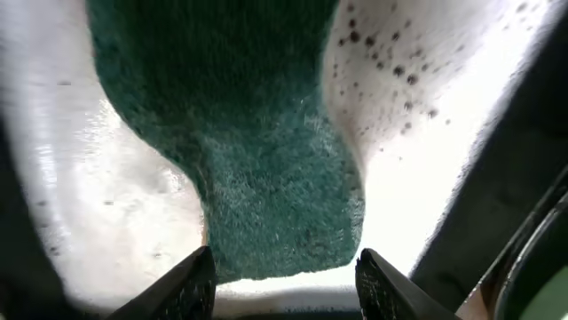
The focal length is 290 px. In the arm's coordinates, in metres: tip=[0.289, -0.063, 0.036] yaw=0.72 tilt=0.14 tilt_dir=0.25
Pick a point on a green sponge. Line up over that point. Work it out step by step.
Green sponge: pixel (232, 133)
Going straight down, the gripper lands at: (277, 217)
Gap right in the image ≈ -0.014 m
Gap up in the image ≈ 0.037 m
Image right, in the arm's axes = (cos(yaw), sin(yaw)) = (cos(0.72), sin(0.72)) = (0.752, 0.659)
Image up, in the arm's axes = (-sin(yaw), cos(yaw)) = (-0.659, 0.752)
Move = gap right * image right + gap up * image up = -0.014 * (0.752, 0.659) + 0.037 * (-0.659, 0.752) = (-0.035, 0.019) m
New position = tip + move = (0.289, -0.063) + (-0.035, 0.019) = (0.254, -0.044) m
Distance to move = sqrt((-0.035)^2 + 0.019^2) = 0.040 m
Lined up before moving (within 0.02 m)? 0.040 >= 0.02, so no
